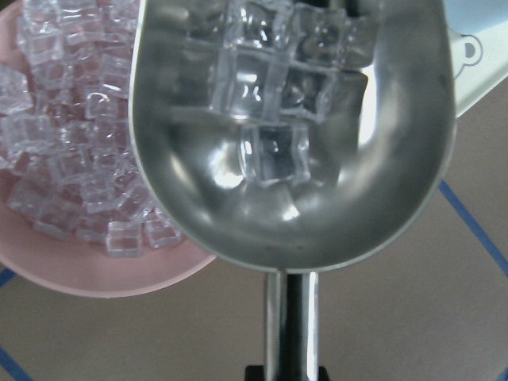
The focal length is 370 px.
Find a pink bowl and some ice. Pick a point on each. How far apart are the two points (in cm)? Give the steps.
Pink bowl: pixel (73, 266), depth ≈ 24.4 cm
Ice: pixel (124, 238), depth ≈ 27.2 cm
Offset in the image plane ≈ 2.8 cm
Depth offset = 27.2 − 24.4 = 2.8 cm
Distance = √(offset in the image plane² + depth offset²) = √(2.8² + 2.8²) = 4.0 cm
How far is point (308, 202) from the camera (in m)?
0.12
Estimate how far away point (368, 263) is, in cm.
35.1
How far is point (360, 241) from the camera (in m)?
0.11
